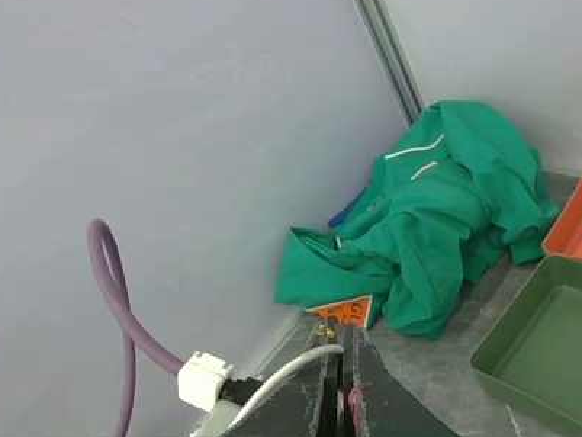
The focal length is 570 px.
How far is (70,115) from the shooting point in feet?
2.29

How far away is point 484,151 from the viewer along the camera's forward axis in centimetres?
73.8

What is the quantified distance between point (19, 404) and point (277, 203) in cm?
44.5

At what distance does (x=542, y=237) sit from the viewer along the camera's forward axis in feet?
2.34

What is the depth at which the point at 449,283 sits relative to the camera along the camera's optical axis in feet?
2.26

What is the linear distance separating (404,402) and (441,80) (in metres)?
0.91

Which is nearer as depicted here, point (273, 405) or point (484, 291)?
point (273, 405)

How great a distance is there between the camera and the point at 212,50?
78.6 centimetres

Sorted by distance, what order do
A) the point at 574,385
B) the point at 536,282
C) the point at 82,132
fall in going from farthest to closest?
1. the point at 82,132
2. the point at 536,282
3. the point at 574,385

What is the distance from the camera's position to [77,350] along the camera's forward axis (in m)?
0.76

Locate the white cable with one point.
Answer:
(285,369)

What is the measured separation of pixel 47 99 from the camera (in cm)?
68.2

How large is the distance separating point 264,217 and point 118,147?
0.25 meters

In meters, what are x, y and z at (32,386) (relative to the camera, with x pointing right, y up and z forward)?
(-0.326, -0.214, 0.738)

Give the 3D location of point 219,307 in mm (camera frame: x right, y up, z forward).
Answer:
(-107, -136, 877)

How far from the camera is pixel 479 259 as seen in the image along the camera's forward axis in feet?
2.49

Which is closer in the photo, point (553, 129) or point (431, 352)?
point (431, 352)

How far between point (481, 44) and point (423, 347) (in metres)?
0.44
